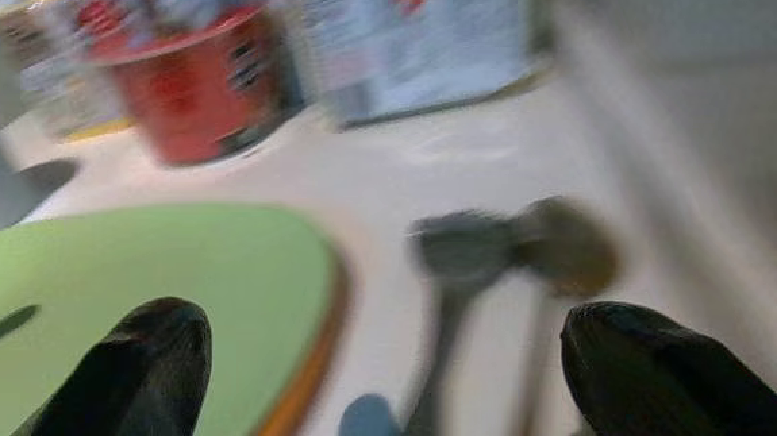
**Can you estimate how wide the red container actually is, in m? Roughly is fine. Number only.**
0.10

**Camera distance of the red container, in m? Roughly is fine. Number only.**
0.35

